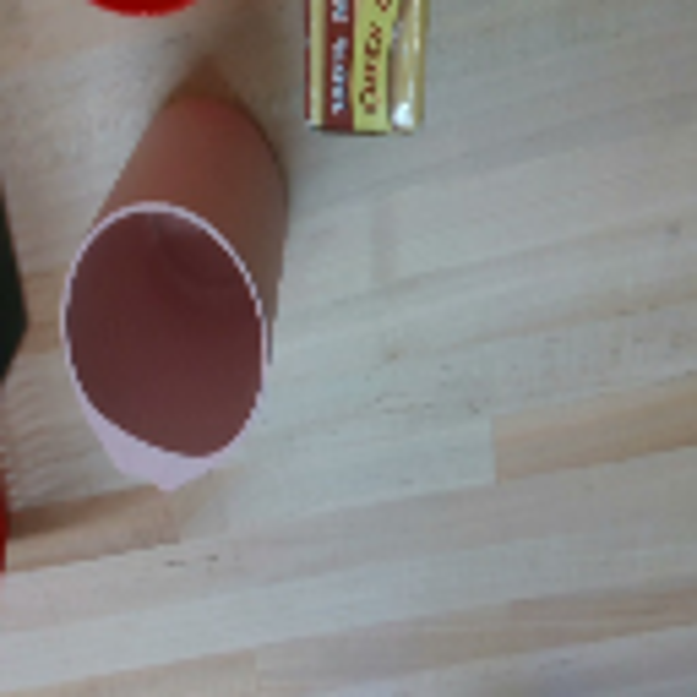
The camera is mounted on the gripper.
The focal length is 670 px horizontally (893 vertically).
Give a pixel on a snack bar, and its distance along the optical axis in m.
<367, 68>, 0.19 m

what is distance of point <247, 509> to the camera
No need to be exact. Use a full sentence.
Point <247, 509> sits 0.38 m from the camera.

